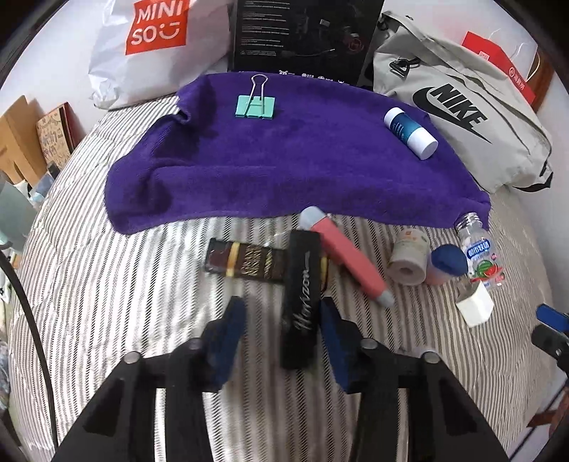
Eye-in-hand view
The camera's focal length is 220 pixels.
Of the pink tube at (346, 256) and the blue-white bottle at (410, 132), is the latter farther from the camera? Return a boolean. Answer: true
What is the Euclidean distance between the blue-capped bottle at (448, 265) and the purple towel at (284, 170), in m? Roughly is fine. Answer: Close to 0.13 m.
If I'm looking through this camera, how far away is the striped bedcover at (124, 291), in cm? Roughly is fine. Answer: Close to 12 cm.
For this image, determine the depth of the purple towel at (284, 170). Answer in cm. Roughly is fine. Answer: I'd say 13 cm.
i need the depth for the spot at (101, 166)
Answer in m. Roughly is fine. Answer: It's about 0.17 m away.
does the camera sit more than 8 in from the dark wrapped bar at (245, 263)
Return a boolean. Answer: false
